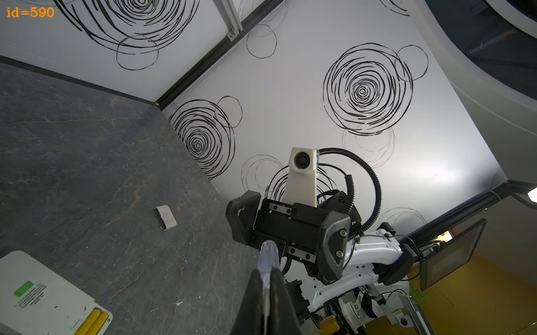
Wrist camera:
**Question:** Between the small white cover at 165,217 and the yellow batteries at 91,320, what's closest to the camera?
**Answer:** yellow batteries

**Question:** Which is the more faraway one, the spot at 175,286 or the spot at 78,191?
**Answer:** spot at 175,286

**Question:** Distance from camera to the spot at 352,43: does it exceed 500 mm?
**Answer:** Yes

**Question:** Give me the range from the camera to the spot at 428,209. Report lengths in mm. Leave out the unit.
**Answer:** 742

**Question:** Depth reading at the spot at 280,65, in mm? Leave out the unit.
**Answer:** 735

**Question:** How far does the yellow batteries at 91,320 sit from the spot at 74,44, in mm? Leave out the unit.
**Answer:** 524

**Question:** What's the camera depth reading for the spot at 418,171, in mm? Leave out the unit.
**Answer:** 728

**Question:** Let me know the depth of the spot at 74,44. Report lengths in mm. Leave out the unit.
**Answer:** 421

